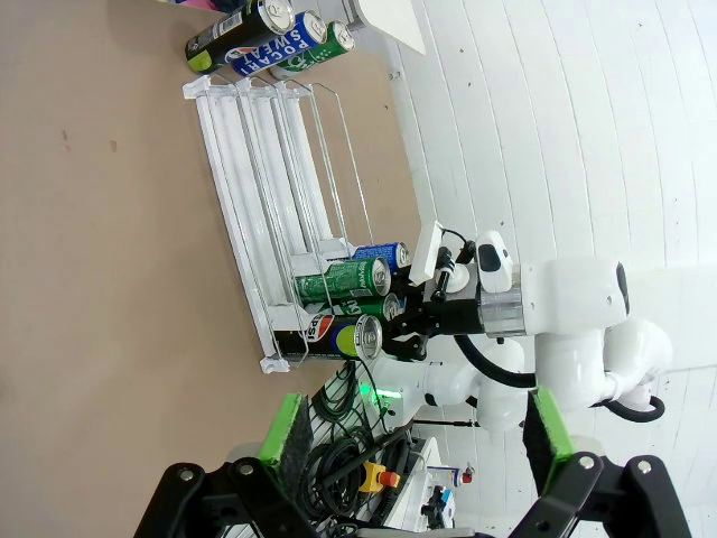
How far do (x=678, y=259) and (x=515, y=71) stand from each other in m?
1.170

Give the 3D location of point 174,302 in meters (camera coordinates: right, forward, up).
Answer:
(-0.196, 0.406, -0.030)

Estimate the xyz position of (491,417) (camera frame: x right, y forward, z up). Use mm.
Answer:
(311, 865, -332)

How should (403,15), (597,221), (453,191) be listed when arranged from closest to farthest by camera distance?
1. (403,15)
2. (597,221)
3. (453,191)

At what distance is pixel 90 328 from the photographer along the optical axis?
1.037ft

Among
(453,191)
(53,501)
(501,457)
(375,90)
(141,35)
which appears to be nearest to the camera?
(53,501)

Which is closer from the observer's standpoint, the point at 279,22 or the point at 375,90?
the point at 279,22

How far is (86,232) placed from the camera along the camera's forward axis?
12.57 inches

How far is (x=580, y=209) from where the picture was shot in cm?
165.1

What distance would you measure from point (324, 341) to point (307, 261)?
0.134m

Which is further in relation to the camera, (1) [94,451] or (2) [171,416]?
(2) [171,416]

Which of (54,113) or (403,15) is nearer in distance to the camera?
(54,113)

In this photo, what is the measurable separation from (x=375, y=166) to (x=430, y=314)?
48.4cm

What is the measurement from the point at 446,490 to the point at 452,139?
151.6 centimetres

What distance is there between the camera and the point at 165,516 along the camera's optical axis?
0.247 ft

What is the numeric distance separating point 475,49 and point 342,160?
4.432ft

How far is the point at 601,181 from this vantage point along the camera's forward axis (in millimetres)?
1572

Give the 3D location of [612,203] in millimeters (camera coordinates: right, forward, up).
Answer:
(1162, 1576, 319)

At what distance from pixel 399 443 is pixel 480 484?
67.00 inches

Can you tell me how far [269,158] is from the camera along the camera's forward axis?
0.549m

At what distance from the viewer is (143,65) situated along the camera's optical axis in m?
0.370

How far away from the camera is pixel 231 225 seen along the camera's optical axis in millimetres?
477

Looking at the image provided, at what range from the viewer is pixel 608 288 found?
15.20 inches
